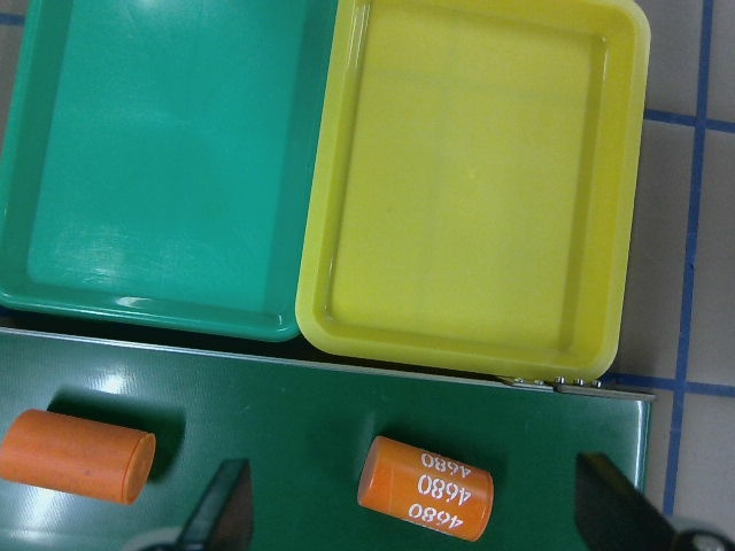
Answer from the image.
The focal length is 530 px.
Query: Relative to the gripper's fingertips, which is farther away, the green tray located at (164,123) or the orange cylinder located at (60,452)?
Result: The green tray
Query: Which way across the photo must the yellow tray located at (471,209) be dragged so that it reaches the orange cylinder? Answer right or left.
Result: Left
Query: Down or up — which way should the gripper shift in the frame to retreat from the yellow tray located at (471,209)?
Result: Down
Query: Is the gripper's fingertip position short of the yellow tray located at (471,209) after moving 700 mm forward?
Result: No
